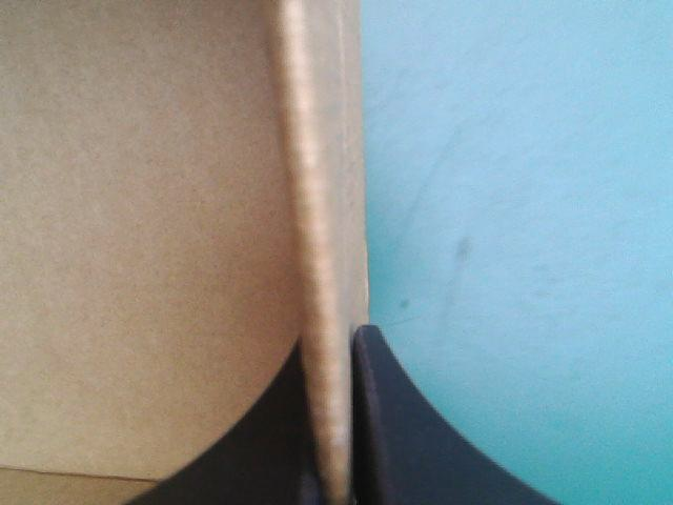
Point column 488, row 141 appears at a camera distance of 24.0 cm.
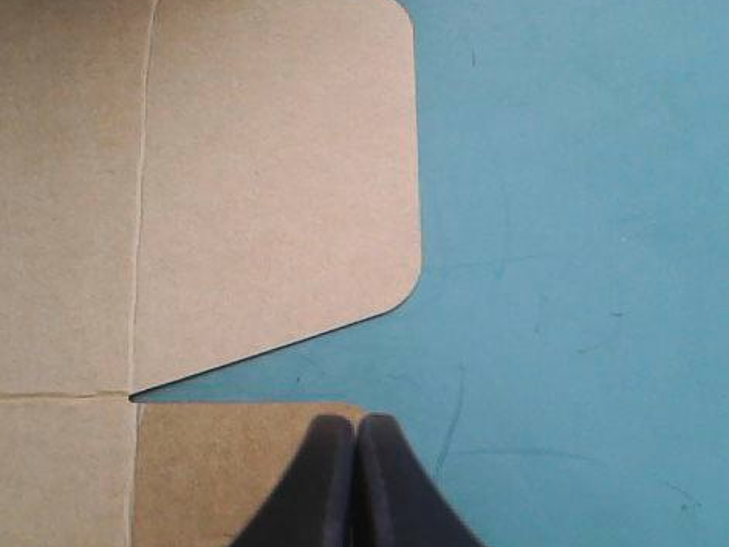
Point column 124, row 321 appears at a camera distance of 25.4 cm.
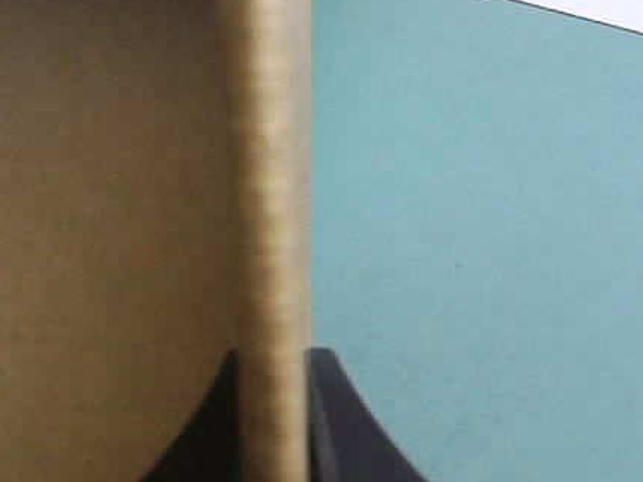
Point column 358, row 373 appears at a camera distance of 42.9 cm.
